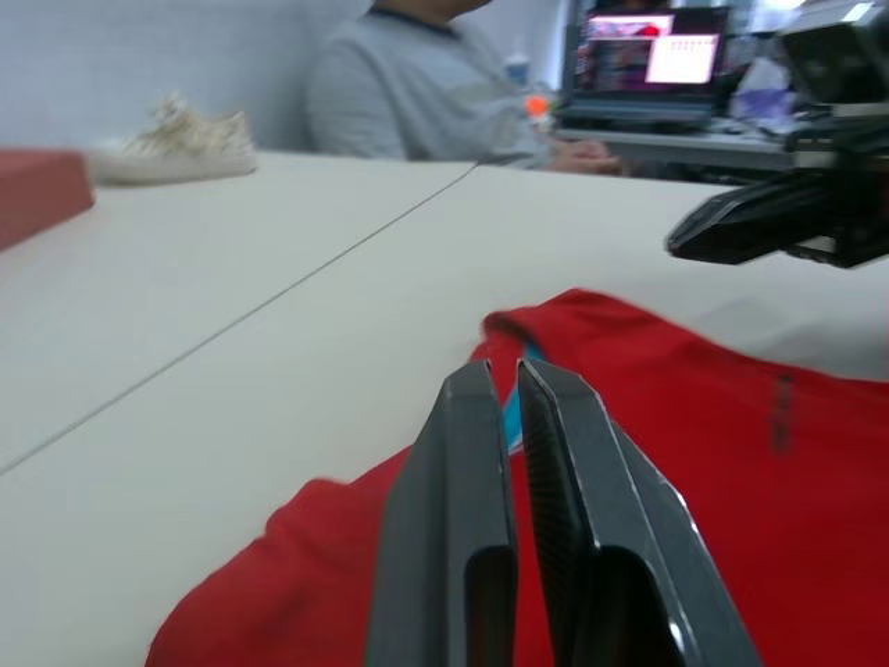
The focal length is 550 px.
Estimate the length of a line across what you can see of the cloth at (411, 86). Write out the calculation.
Physical size: about 36.4 cm
Opposite edges: (310, 80), (518, 94)
Apparent size = sqrt((518 - 310)^2 + (94 - 80)^2) = 208 px
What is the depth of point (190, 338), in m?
0.291
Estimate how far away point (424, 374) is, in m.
0.255
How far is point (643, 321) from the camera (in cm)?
27.2
